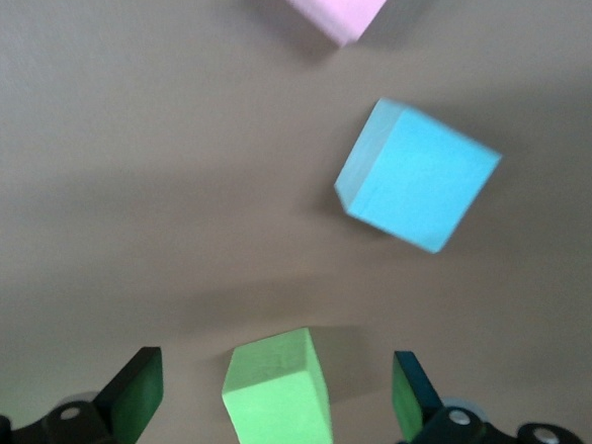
the spot at pixel (483, 367) depth beyond the spot at pixel (337, 8) = 14.4 centimetres
distance the spot at pixel (127, 160) to the spot at pixel (401, 372) = 21.0 centimetres
distance camera to the spot at pixel (401, 372) = 13.6 centimetres
depth to the spot at pixel (89, 136) = 24.9 centimetres
distance camera to the spot at pixel (319, 383) = 27.2 centimetres
lens-to-spot at pixel (127, 160) distance = 25.5 centimetres
the spot at pixel (319, 265) camera distance = 28.2 centimetres
